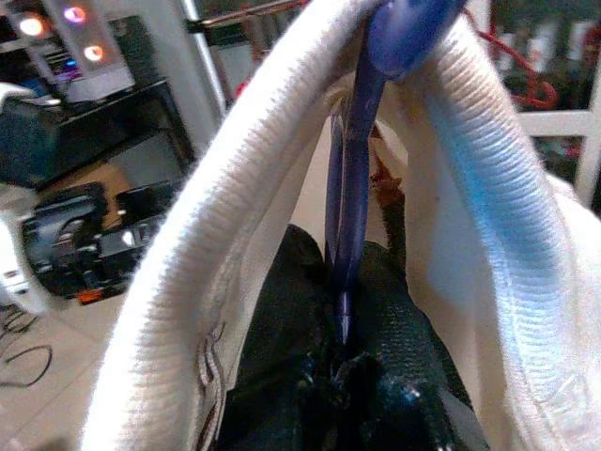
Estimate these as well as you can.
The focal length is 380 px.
Work out which of the surface at column 591, row 52 and the surface at column 463, row 318 is closer to the camera.
the surface at column 463, row 318
Depth ordering question: the surface at column 470, row 239 in front of the surface at column 539, row 64 relative to the camera? True or false?
true
Tell me the distance between the camera and the surface at column 231, row 259. Report lengths in cm. Round it.
6 cm
So how far away from us is the surface at column 507, row 344 in this picture? Report lengths in cm. Round it.
7 cm
How far off is the surface at column 452, row 158 from whoever took this picture? Report lengths in cm. Round it.
6 cm
So how far is the surface at column 539, row 64 from the surface at column 470, row 239? Report lengths in cm. Round it.
107 cm
